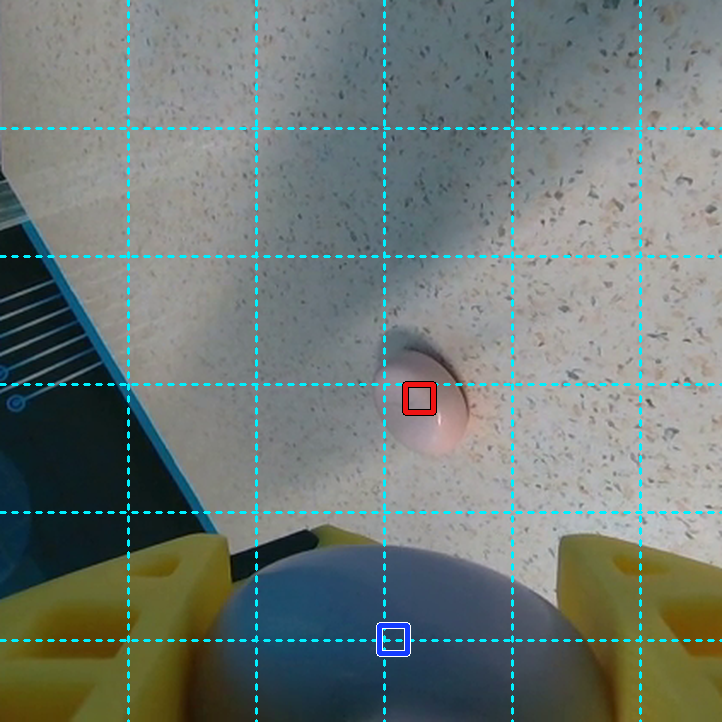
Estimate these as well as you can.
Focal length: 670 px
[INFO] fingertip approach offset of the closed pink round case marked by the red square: 175mm
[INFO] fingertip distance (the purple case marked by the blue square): 26mm
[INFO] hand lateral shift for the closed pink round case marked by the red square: 12mm right
